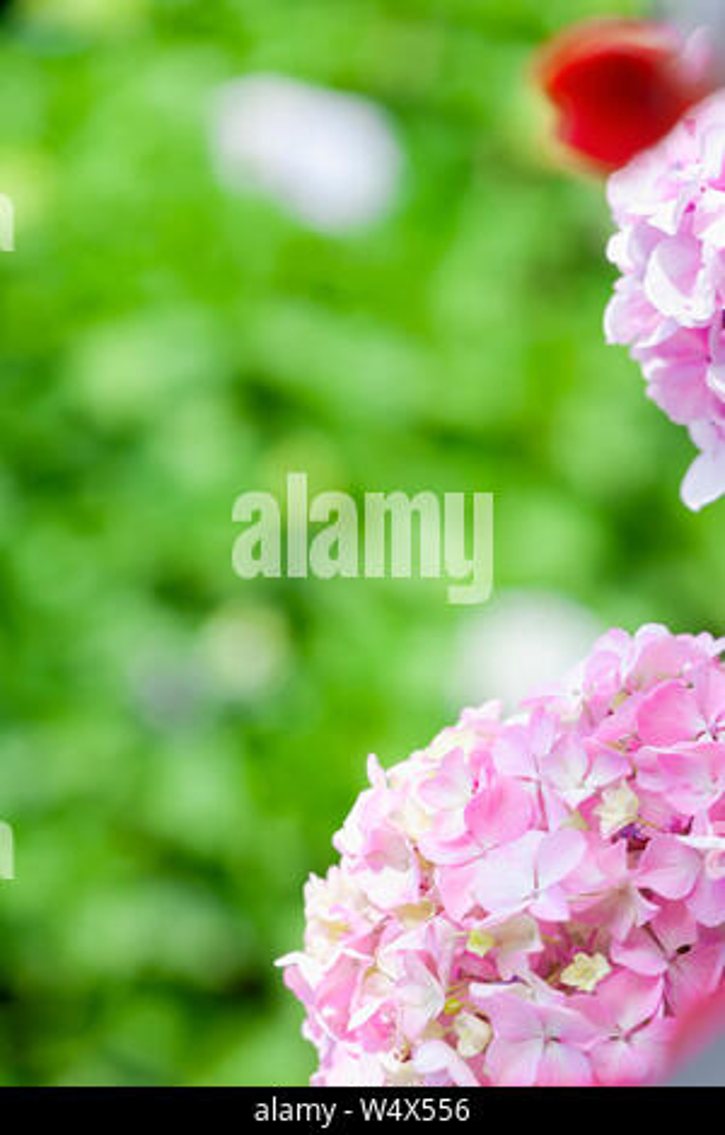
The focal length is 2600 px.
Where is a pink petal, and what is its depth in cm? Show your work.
Position in the image: (670, 716)
Edge pixels: (639, 730), (697, 703)
Span in pixels = sqrt((697 - 639)^2 + (730 - 703)^2) = 64 px
Actual span ≈ 1.7 cm
Distance from the camera = focal length * actual span / span in pixels = 2600 * 1.7 / 64 = 69.1 cm
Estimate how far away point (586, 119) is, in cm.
64.9
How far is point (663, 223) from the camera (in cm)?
69.8
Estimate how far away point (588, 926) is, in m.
0.689
